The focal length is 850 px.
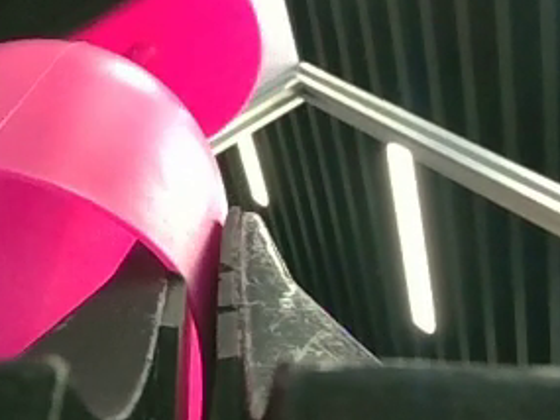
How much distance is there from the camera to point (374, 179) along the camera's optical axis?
11.758 feet

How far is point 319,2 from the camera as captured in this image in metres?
3.138

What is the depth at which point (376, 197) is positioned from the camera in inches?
142.40

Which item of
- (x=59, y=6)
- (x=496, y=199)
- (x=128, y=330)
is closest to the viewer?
(x=128, y=330)

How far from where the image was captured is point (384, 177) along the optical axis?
11.549 ft

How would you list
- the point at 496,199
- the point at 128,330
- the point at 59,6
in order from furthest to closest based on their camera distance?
the point at 496,199 → the point at 59,6 → the point at 128,330

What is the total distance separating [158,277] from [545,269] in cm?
303.9

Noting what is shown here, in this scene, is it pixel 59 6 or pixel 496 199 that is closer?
pixel 59 6

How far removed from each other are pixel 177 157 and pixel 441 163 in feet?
2.397

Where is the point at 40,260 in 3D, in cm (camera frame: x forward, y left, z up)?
(10.1, 2.9, -0.6)

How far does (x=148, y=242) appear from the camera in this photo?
0.100 m

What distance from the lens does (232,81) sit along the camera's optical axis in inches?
10.35

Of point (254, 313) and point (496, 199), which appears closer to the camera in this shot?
point (254, 313)

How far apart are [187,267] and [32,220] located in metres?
0.021

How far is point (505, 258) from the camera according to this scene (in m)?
3.150

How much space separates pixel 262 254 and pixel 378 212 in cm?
359.1

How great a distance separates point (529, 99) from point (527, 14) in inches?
10.75

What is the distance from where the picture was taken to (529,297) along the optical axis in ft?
10.335

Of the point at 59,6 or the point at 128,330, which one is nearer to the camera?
the point at 128,330

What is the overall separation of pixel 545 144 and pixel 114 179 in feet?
8.549

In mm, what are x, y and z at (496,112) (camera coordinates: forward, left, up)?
(2679, -666, 307)

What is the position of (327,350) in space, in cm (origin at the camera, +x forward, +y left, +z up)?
(8.5, -0.4, -1.3)

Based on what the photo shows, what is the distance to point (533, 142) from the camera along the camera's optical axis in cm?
261.2
